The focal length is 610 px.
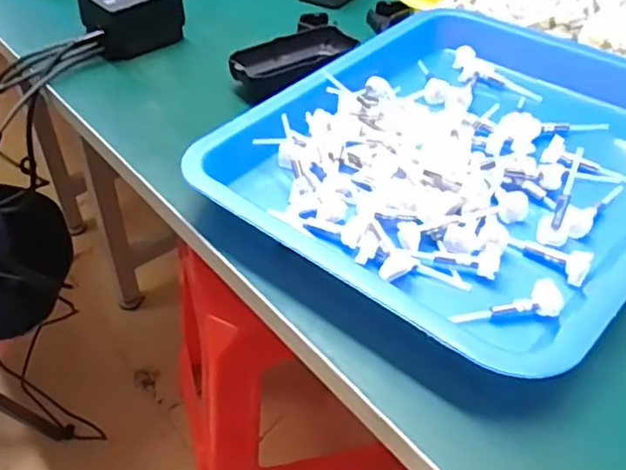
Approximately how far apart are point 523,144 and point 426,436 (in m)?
0.243

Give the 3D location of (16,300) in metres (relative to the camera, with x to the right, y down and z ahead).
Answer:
(-0.426, 0.093, 0.832)

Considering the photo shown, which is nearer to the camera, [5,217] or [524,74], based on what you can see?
[524,74]

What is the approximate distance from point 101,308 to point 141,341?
0.132 meters

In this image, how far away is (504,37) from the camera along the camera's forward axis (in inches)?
21.53

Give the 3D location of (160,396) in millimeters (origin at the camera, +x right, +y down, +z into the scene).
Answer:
(-298, 315, 1151)

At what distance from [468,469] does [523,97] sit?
1.067 ft

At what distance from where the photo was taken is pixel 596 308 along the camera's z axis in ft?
1.060

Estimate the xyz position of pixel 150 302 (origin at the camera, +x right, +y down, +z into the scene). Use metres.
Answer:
(-0.365, 0.152, 1.332)

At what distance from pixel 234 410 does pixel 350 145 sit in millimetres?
439

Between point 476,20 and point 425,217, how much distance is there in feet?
0.808

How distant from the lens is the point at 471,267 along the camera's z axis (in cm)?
36.6

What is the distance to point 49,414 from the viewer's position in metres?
1.054

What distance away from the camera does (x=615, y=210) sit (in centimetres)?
41.5

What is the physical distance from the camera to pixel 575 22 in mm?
566

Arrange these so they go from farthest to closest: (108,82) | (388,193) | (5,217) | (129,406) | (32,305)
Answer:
(129,406) → (32,305) → (5,217) → (108,82) → (388,193)

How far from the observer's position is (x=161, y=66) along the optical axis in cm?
56.0

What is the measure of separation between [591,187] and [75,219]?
4.322 ft

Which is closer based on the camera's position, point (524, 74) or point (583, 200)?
point (583, 200)

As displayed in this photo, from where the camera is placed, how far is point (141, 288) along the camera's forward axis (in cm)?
130.5

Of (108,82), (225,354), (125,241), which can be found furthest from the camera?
(125,241)

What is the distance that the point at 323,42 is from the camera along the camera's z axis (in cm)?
56.2

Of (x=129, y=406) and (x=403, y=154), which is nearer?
(x=403, y=154)
